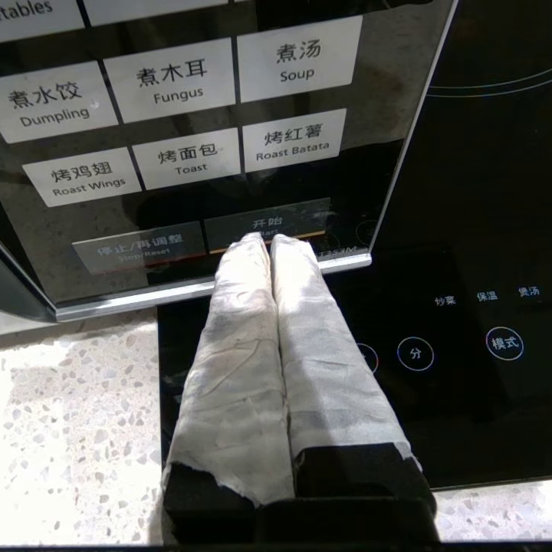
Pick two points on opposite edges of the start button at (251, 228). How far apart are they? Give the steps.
Actual size ~ 3.4 cm
Endpoints: (206, 236), (329, 215)
Size in pixels = sqrt((329 - 206)**2 + (236 - 215)**2) = 125 px
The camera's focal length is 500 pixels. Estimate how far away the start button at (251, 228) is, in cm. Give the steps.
Distance = focal length * actual size / size in pixels = 500 * 3.4 / 125 = 13.6 cm
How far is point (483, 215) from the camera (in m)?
0.196
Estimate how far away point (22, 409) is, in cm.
18.5
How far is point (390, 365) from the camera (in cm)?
17.5
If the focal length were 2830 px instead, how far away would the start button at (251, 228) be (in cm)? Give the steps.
Distance = focal length * actual size / size in pixels = 2830 * 3.4 / 125 = 77.0 cm
